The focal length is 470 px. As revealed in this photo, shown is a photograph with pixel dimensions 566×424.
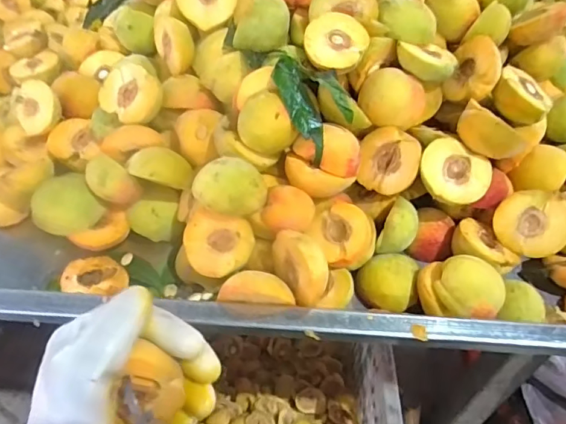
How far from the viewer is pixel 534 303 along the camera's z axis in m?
0.432

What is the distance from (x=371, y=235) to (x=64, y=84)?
16.34 inches

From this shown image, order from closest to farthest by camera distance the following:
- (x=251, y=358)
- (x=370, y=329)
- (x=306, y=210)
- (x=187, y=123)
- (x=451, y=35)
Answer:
(x=370, y=329) → (x=306, y=210) → (x=187, y=123) → (x=451, y=35) → (x=251, y=358)

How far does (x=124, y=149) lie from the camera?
47.6 cm

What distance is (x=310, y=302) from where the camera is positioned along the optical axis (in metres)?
0.393

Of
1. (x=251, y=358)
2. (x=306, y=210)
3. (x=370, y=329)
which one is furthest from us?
(x=251, y=358)

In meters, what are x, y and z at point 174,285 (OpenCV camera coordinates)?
(-0.106, 0.072, 0.459)

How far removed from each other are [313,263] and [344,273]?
2.25 inches

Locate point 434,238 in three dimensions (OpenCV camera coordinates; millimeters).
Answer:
(154, 27, 478)

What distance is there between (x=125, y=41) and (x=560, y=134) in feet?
1.760

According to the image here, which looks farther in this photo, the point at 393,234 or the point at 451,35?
the point at 451,35

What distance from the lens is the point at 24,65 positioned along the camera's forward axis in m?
0.626

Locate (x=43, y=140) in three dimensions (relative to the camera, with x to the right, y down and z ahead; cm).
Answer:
(-27.0, -8.1, 53.1)

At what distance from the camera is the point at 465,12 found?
0.523m

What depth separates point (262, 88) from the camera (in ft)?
1.425

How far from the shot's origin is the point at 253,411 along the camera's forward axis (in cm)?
64.0

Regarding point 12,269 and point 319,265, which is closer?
point 319,265

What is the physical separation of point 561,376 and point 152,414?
558mm

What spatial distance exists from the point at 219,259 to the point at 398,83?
0.793 feet

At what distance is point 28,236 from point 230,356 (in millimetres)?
417

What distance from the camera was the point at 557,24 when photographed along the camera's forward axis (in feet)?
1.708

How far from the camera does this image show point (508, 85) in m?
0.482

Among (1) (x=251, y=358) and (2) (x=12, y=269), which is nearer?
(2) (x=12, y=269)
